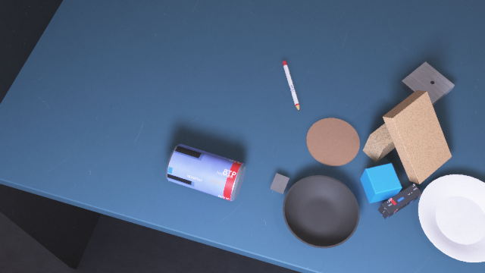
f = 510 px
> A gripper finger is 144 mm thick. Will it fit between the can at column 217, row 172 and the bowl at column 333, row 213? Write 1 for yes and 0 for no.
0
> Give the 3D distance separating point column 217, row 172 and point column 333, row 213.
209 mm
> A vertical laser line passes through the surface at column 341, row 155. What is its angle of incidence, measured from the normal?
0 degrees
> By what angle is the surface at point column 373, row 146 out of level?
90 degrees
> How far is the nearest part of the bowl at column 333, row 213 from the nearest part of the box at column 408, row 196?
39 mm
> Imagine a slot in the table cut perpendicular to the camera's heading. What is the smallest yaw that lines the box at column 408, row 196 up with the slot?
32 degrees
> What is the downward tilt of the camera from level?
62 degrees
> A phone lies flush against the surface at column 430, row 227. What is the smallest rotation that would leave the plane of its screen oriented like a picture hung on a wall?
64 degrees
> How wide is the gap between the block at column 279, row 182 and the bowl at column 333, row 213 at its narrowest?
16 mm
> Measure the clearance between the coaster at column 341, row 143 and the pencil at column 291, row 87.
37 mm
